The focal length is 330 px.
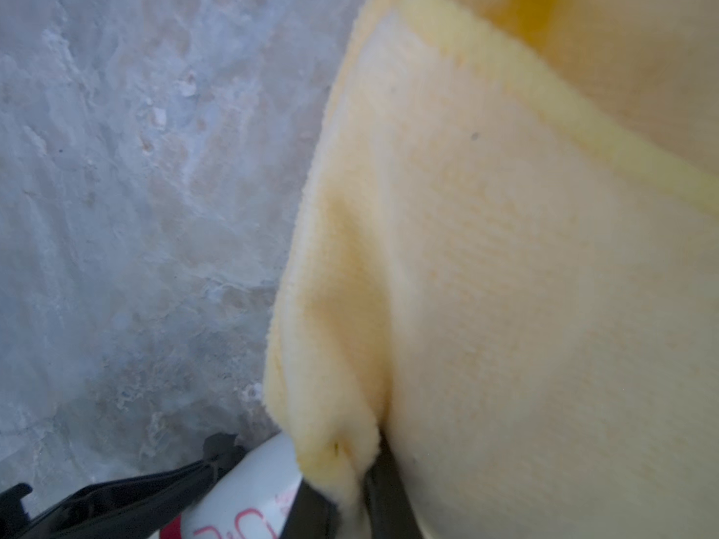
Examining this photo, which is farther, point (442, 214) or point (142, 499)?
point (142, 499)

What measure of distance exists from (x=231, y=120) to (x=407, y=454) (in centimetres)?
10.6

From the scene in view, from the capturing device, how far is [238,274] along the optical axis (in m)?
0.123

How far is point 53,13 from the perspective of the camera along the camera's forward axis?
12.1 centimetres

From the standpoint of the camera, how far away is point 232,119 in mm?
106

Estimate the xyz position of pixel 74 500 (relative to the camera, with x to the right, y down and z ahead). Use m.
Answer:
(-0.105, 0.080, 0.123)

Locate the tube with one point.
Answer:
[252, 487]

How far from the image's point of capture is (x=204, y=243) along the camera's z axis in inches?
4.92

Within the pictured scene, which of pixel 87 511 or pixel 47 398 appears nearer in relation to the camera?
pixel 87 511

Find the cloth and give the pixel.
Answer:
(567,273)

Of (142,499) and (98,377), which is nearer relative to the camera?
(142,499)

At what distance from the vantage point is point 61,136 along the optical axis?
0.449ft

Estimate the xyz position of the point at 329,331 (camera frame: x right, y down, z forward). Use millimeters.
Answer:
(-7, 13, 75)

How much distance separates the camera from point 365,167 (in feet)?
0.232

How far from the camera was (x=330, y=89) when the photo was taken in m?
0.091

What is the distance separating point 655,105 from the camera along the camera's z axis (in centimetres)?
6.1

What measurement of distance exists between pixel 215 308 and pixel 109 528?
0.248 ft

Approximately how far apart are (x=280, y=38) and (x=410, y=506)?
0.114 metres

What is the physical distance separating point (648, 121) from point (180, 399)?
189 mm
